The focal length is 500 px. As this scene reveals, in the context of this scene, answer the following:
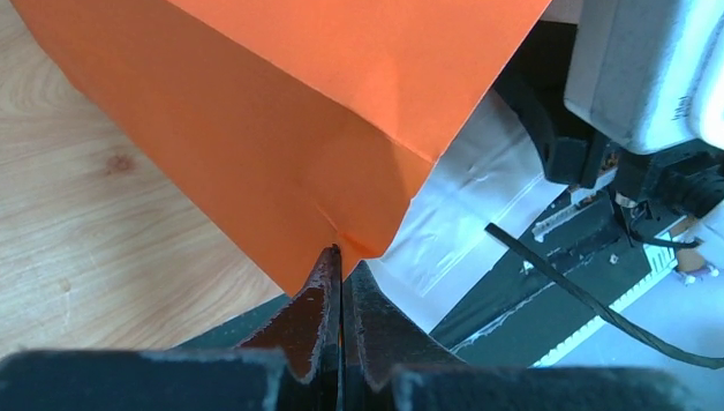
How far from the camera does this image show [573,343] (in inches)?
18.22

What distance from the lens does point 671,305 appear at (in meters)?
0.54

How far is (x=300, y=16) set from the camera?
0.364 feet

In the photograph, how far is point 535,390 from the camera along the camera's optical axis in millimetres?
33

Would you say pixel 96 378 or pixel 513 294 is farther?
pixel 513 294

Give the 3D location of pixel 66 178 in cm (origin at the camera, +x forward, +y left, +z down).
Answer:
(27.9, 17.0, -1.6)

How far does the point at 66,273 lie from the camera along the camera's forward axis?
0.28m

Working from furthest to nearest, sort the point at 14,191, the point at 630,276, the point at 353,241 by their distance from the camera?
the point at 630,276 → the point at 14,191 → the point at 353,241

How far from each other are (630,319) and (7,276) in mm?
526

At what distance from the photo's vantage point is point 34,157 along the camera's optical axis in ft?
0.89

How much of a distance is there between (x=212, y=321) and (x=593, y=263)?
1.163 ft

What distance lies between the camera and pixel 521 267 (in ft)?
1.44

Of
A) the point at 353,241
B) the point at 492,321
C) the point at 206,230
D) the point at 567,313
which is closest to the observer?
the point at 353,241

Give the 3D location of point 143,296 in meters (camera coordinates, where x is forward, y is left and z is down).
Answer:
(0.296, 0.132, 0.055)

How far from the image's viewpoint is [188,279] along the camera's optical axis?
0.31 meters

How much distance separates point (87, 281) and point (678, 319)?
1.853 feet

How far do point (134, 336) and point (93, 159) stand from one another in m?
0.11

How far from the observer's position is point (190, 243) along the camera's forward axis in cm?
31.1

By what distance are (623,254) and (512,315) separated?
154mm

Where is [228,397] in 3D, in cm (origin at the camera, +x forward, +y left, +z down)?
(3.2, 0.9, 1.2)

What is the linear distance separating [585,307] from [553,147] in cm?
34.3

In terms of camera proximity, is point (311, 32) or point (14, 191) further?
point (14, 191)

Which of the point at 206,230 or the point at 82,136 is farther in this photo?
the point at 206,230
